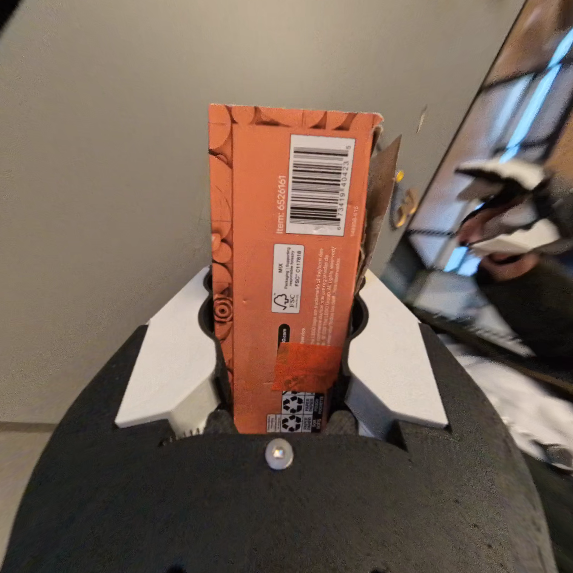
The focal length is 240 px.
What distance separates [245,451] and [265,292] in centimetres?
5.6

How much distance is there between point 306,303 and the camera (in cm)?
9.8

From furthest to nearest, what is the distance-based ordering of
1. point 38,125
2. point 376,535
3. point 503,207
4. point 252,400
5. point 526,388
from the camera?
point 526,388 → point 503,207 → point 38,125 → point 252,400 → point 376,535

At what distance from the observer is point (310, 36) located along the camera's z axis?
12.26 inches

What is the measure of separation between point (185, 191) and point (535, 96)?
3.337 meters

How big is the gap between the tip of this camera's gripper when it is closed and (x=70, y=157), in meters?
0.229

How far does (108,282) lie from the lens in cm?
25.8

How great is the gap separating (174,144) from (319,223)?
25.2cm

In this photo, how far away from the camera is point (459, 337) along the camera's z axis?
20.78 inches

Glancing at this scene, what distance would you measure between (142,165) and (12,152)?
9.3cm

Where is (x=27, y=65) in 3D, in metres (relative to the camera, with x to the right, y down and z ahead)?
(-0.206, -0.176, 0.191)

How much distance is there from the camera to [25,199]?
0.209 metres

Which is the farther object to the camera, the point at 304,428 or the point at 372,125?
the point at 304,428

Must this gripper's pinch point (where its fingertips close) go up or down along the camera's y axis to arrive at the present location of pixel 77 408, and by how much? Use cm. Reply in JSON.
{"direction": "down", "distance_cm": 4.6}

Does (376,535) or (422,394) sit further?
(422,394)

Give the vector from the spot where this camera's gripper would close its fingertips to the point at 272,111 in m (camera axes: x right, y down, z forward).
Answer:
(-0.004, -0.045, -0.072)

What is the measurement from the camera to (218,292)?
97 mm

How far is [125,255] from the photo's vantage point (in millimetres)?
260

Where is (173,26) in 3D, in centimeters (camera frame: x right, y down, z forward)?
(-11.0, -25.3, 23.4)

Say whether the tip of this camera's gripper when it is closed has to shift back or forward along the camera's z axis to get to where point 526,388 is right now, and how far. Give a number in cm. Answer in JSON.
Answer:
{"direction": "forward", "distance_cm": 24.3}

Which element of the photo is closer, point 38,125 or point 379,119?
point 379,119

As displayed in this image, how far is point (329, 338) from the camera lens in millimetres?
102

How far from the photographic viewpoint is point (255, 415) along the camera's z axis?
0.111 meters

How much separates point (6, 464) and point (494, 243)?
22.72 inches

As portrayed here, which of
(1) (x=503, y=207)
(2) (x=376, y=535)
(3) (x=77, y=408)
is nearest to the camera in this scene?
(2) (x=376, y=535)

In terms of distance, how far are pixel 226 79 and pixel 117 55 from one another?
10.4cm

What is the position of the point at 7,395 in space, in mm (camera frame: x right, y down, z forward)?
(-273, 107, 235)
